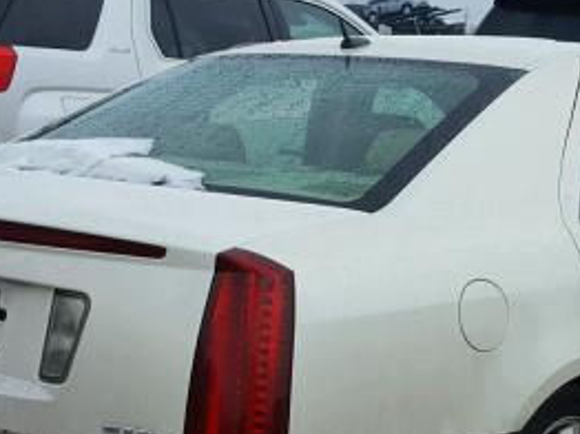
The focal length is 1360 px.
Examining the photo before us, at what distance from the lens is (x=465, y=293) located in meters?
2.77

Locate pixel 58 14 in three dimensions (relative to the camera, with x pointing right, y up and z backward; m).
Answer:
(-1.07, 0.93, -6.40)

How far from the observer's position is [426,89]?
333 centimetres

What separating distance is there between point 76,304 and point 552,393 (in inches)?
41.7

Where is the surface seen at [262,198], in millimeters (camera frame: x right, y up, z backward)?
(-58, 40, -2903)

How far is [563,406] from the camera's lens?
302 cm

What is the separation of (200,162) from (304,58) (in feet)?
2.07

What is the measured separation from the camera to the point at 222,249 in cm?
252

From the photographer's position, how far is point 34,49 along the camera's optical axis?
20.3 feet

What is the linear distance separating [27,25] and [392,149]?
3.48 metres

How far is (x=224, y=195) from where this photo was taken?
9.53 ft

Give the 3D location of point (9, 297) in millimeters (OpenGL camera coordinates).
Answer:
(-544, -158, -2671)

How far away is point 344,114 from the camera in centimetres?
333

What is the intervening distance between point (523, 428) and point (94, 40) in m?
4.11

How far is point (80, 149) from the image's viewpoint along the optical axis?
3.22 m

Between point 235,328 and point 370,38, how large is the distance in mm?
1533

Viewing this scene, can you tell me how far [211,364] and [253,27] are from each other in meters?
5.20

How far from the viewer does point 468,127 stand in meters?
3.11
